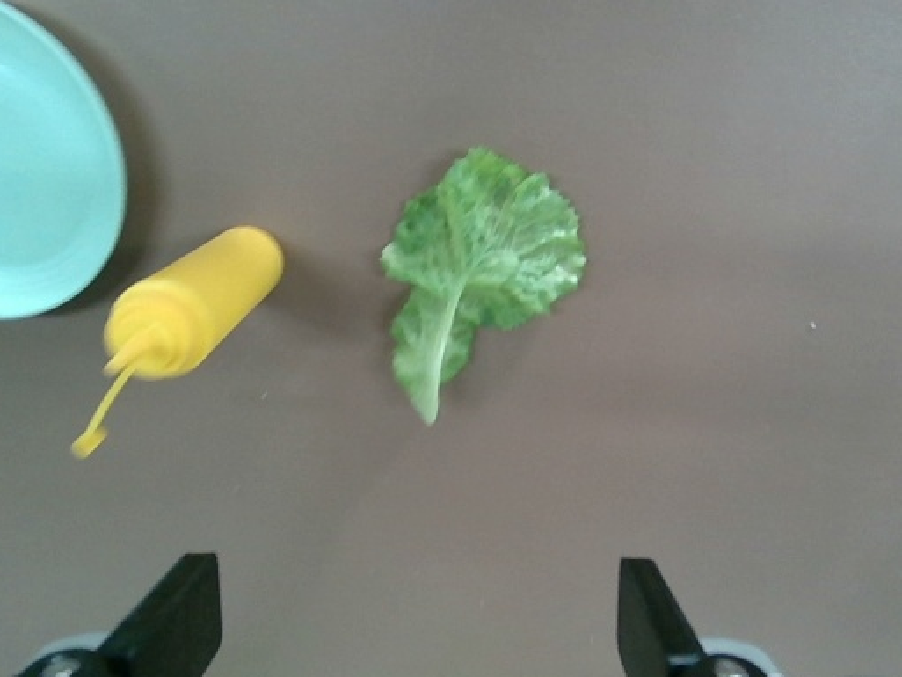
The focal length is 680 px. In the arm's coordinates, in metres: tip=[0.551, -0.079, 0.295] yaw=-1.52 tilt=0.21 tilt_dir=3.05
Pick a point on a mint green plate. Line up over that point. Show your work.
Mint green plate: pixel (14, 169)
Going straight down, the gripper lands at: (461, 281)
Error right in the picture ≈ -0.284 m
Error up in the picture ≈ 0.070 m
Picture right, in the arm's axes = (cos(yaw), sin(yaw)) = (cos(-1.52), sin(-1.52)) = (0.051, -0.999)
Picture up, in the arm's axes = (-sin(yaw), cos(yaw)) = (0.999, 0.051)
Move = error right * picture right + error up * picture up = -0.284 * (0.051, -0.999) + 0.070 * (0.999, 0.051) = (0.055, 0.287) m
Target = tip + move = (0.551, -0.079) + (0.055, 0.287) = (0.606, 0.208) m
Length of the move = sqrt(0.055^2 + 0.287^2) = 0.292 m
Lined up before the move (within 0.02 m)? 0.292 >= 0.02, so no
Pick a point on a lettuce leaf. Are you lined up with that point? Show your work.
Lettuce leaf: pixel (487, 245)
Going straight down, the gripper lands at: (461, 281)
Error right in the picture ≈ 0.016 m
Error up in the picture ≈ 0.023 m
Picture right, in the arm's axes = (cos(yaw), sin(yaw)) = (cos(-1.52), sin(-1.52)) = (0.051, -0.999)
Picture up, in the arm's axes = (-sin(yaw), cos(yaw)) = (0.999, 0.051)
Move = error right * picture right + error up * picture up = 0.016 * (0.051, -0.999) + 0.023 * (0.999, 0.051) = (0.024, -0.015) m
Target = tip + move = (0.551, -0.079) + (0.024, -0.015) = (0.575, -0.094) m
Length of the move = sqrt(0.024^2 + (-0.015)^2) = 0.028 m
Lined up (within 0.02 m)? 0.028 >= 0.02, so no
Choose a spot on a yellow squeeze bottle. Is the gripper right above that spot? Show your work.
Yellow squeeze bottle: pixel (171, 319)
Going straight down, the gripper lands at: (461, 281)
Error right in the picture ≈ -0.128 m
Error up in the picture ≈ 0.015 m, ignoring height (the point only appears below the landing spot because of the viewpoint)
Picture right, in the arm's axes = (cos(yaw), sin(yaw)) = (cos(-1.52), sin(-1.52)) = (0.051, -0.999)
Picture up, in the arm's axes = (-sin(yaw), cos(yaw)) = (0.999, 0.051)
Move = error right * picture right + error up * picture up = -0.128 * (0.051, -0.999) + 0.015 * (0.999, 0.051) = (0.008, 0.129) m
Target = tip + move = (0.551, -0.079) + (0.008, 0.129) = (0.559, 0.050) m
Length of the move = sqrt(0.008^2 + 0.129^2) = 0.129 m
Lined up (within 0.02 m)? 0.129 >= 0.02, so no
